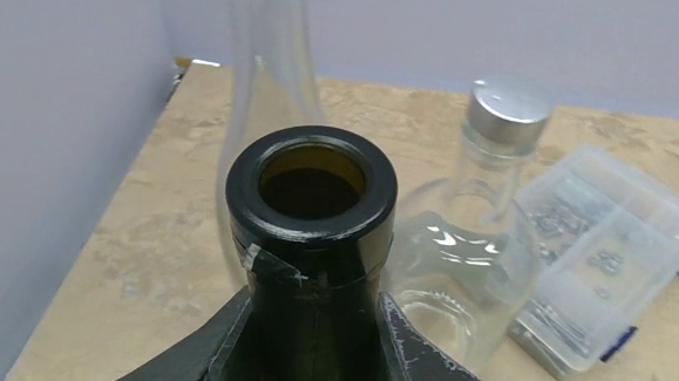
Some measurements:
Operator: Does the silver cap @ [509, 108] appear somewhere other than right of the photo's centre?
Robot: No
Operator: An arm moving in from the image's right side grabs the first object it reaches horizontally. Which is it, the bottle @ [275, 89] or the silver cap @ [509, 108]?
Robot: The silver cap
